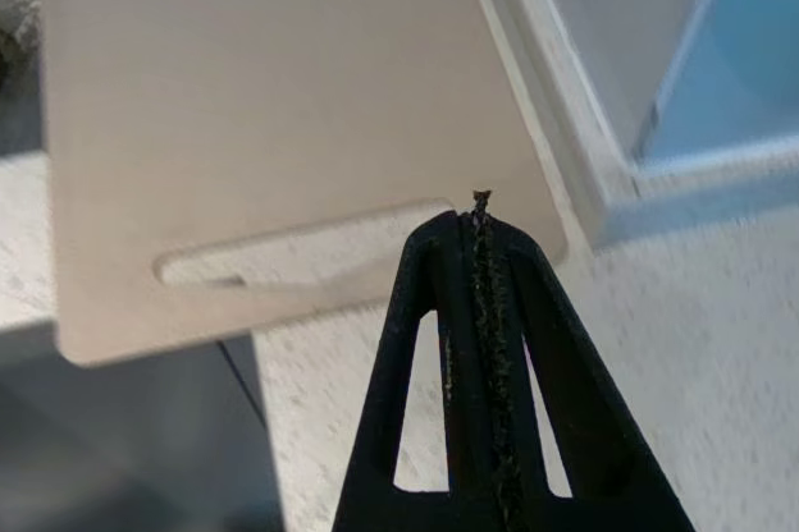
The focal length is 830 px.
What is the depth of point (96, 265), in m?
0.406
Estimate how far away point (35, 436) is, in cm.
53.0
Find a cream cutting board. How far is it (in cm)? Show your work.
Location: (277, 87)
Endpoints: (45, 110), (484, 15)
Apparent span = sqrt((484 - 45)^2 + (110 - 15)^2) = 449 px
Physical span ≈ 24.5 cm
Depth = focal length * physical span / apparent span = 830 * 24.5 / 449 = 45.3 cm
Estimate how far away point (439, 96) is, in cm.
43.4
